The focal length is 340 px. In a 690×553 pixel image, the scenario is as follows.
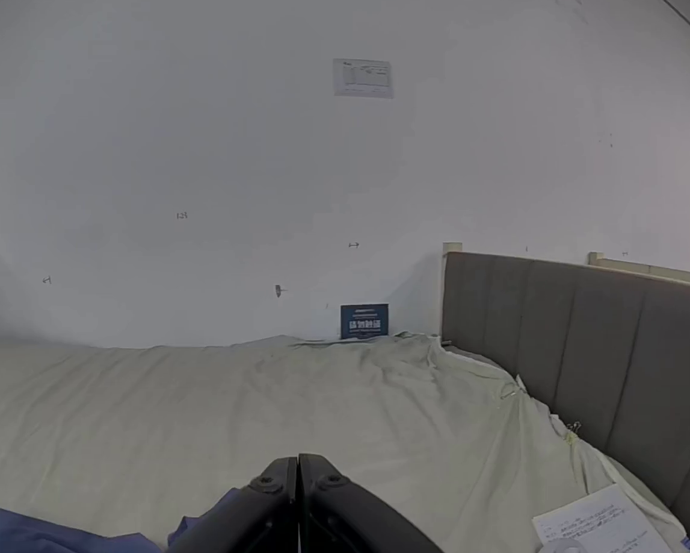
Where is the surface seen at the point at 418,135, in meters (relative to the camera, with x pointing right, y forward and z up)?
(0.284, 1.211, 0.530)

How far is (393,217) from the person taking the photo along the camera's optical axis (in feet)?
4.025

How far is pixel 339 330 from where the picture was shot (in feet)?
4.052

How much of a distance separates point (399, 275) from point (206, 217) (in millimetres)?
726

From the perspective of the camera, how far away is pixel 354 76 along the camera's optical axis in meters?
1.154

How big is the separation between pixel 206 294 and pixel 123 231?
410mm

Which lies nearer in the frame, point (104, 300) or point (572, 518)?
point (572, 518)

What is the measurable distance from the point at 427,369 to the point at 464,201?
28.31 inches

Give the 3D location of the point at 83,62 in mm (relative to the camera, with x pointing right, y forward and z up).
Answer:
(-1041, 969, 941)

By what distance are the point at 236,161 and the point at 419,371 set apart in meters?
0.908

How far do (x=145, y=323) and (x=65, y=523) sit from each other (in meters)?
0.955

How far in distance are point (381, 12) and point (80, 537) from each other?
172.6 cm

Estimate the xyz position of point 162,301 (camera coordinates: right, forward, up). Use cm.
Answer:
(-66.6, 112.7, -8.2)

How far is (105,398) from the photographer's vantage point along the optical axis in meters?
0.627

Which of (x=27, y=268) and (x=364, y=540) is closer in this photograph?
(x=364, y=540)

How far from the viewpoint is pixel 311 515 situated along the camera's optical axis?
7.2 centimetres

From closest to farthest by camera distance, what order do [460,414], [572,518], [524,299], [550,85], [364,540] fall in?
[364,540] < [572,518] < [460,414] < [524,299] < [550,85]

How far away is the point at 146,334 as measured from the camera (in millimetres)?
1126

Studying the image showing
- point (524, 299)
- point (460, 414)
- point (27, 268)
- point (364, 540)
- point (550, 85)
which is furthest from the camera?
point (550, 85)

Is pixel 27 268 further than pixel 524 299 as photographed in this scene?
Yes

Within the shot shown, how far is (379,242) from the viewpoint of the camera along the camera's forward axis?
1228 mm

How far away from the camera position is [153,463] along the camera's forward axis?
0.432m

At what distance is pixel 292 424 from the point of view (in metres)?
0.589
